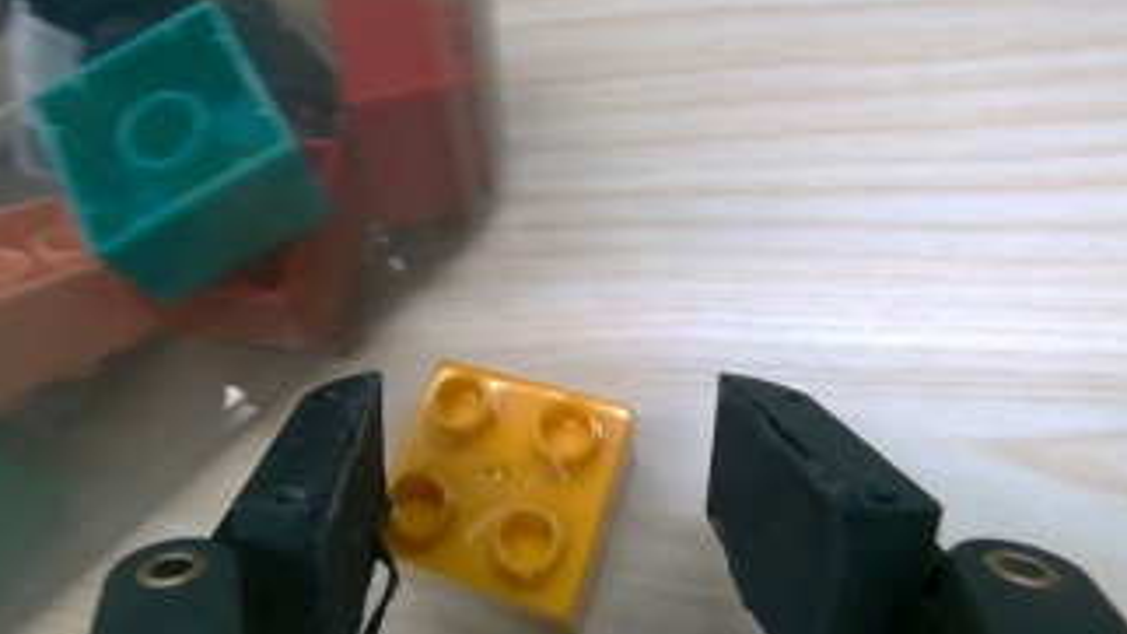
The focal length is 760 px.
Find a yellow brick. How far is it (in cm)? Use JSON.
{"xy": [516, 457], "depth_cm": 9.7}
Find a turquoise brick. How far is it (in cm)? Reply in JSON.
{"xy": [194, 190], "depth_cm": 10.3}
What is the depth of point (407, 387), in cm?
14.2
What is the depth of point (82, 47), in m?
0.12
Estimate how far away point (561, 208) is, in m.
0.15
